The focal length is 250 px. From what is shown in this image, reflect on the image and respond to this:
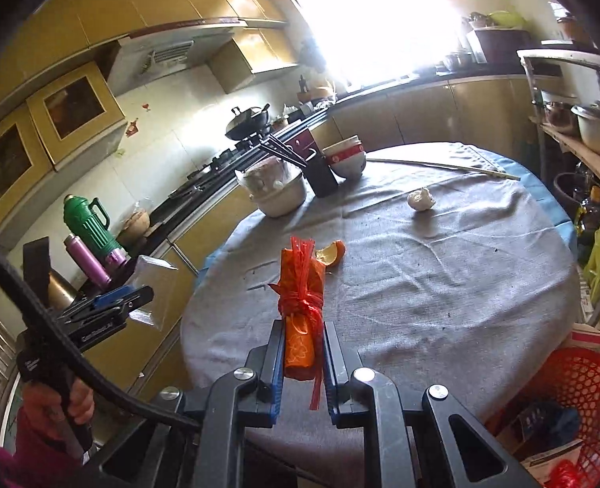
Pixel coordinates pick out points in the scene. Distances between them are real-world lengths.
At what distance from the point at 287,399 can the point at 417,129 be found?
1.613 meters

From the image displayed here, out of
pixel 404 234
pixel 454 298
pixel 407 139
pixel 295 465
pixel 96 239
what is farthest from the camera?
pixel 407 139

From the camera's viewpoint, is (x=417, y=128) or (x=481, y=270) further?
(x=417, y=128)

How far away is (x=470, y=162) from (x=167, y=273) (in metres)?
0.649

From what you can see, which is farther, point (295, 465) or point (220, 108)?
point (220, 108)

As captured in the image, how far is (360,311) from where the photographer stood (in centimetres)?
31.2

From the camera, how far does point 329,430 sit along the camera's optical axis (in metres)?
0.198

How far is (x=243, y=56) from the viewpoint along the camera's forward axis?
4.215ft

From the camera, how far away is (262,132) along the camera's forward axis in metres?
1.347

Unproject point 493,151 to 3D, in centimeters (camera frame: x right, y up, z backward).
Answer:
(120.6, 61.0, -109.5)

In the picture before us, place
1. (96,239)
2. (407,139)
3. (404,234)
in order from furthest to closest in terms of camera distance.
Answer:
(407,139) > (96,239) > (404,234)

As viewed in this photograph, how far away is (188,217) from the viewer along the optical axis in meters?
0.772

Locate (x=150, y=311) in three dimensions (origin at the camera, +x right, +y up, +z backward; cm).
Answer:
(-18.8, -8.1, -25.7)

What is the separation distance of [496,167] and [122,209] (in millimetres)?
1495

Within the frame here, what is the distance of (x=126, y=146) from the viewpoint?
3.336 feet

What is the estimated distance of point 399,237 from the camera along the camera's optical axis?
0.392 m

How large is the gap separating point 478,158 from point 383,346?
524 millimetres

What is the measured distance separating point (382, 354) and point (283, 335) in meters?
0.190

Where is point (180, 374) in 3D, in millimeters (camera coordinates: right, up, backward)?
(-411, -438, -675)

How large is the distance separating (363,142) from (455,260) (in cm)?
149.9

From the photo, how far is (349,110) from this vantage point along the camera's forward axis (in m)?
1.487

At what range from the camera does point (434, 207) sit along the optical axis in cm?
40.5

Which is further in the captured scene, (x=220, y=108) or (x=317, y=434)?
(x=220, y=108)
